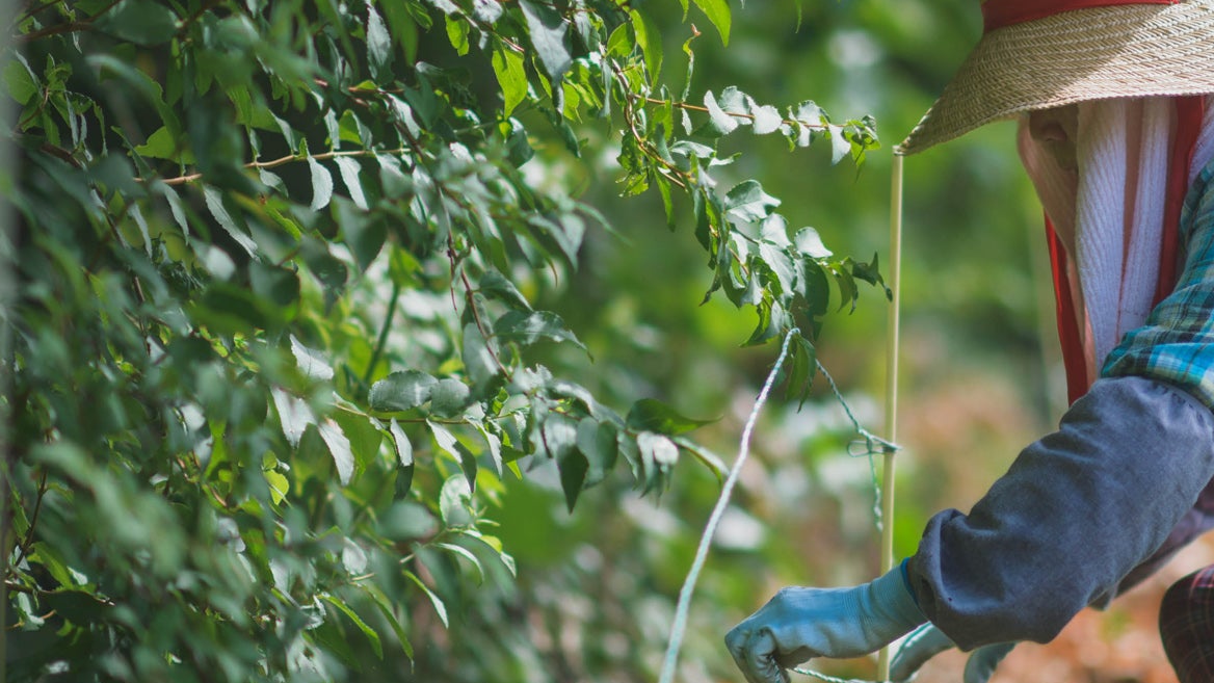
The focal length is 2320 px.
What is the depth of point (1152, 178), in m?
2.07
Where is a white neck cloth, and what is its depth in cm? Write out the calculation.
Position in the image: (1116, 205)
Opposite edges: (1083, 369), (1137, 99)
Size in the image = sqrt((1137 - 1083)^2 + (369 - 99)^2) = 275 px
Actual size: about 24.6 cm
Distance = focal length * actual size / size in the image = 2320 * 24.6 / 275 = 207.5 cm
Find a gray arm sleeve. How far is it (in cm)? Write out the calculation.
Position in the image: (1069, 515)
Opposite edges: (935, 623), (1202, 404)
Size in the image = sqrt((1202 - 935)^2 + (623 - 404)^2) = 345 px
Actual size: about 28.1 cm
Distance = focal length * actual size / size in the image = 2320 * 28.1 / 345 = 189.0 cm
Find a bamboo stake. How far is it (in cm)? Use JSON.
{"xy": [883, 569], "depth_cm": 208.9}
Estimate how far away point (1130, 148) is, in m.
2.08
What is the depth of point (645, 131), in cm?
201.1
